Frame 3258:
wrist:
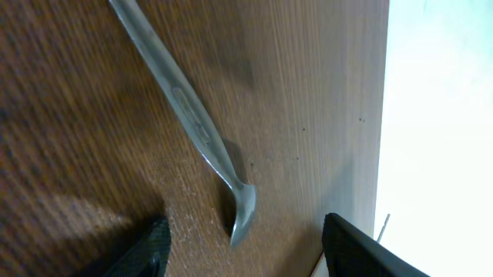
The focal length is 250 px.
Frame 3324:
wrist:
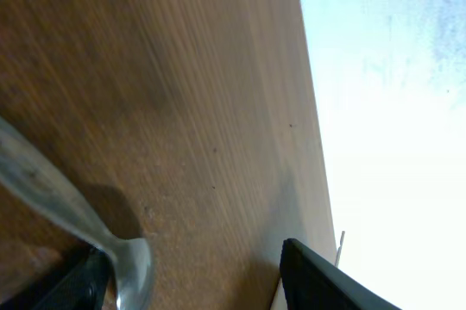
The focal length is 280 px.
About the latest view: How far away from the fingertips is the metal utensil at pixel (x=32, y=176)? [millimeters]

56 mm

